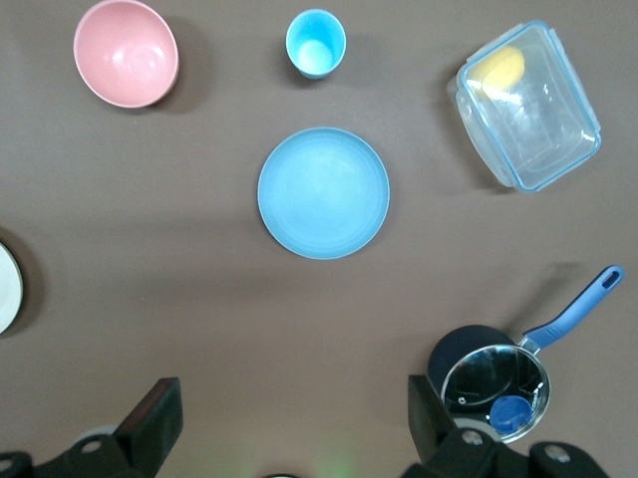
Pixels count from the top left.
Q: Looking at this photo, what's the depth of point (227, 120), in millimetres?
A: about 583 millimetres
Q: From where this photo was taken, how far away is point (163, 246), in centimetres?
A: about 61.7 centimetres
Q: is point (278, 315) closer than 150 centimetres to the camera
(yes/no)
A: yes
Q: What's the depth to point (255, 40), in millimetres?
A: about 562 millimetres
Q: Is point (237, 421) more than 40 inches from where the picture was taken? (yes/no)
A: no
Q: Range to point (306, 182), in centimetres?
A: about 60.2 centimetres
